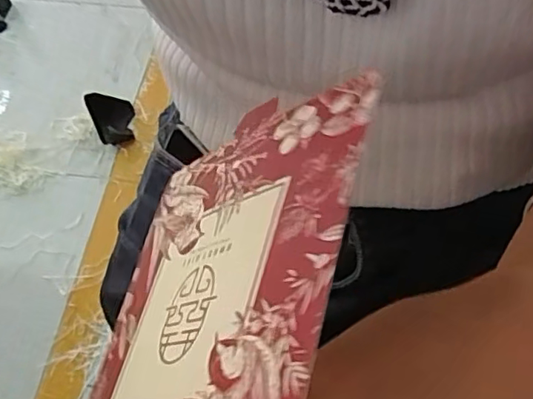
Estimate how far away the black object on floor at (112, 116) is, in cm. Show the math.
Endpoints: (109, 95), (109, 145)
True span ≈ 10.0 cm
Span in pixels = 145 - 95 = 50 px
Focal length ≈ 540 px
Depth = focal length * true span / span in pixels = 540 * 10.0 / 50 = 108.0 cm
